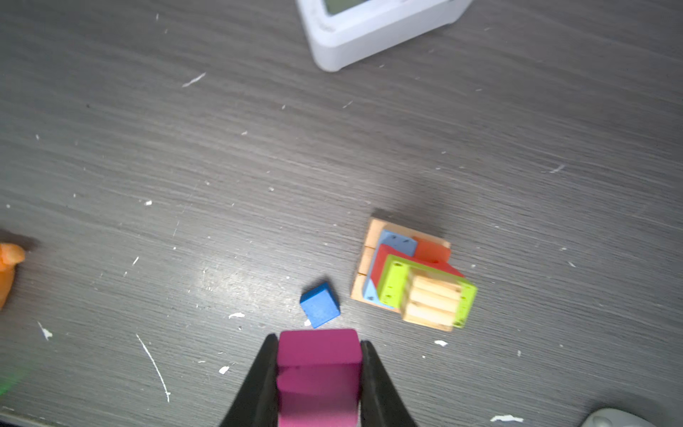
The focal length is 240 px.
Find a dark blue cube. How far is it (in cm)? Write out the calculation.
Location: (318, 303)
Edge pixels: (312, 289), (328, 321)
Apparent span = sqrt((328 - 312)^2 + (321 - 289)^2) = 36 px
Real span: about 3.2 cm
Depth = focal length * real span / apparent span = 240 * 3.2 / 36 = 21.3 cm
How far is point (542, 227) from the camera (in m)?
0.22
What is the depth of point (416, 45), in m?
0.20
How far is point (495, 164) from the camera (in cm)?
21.7
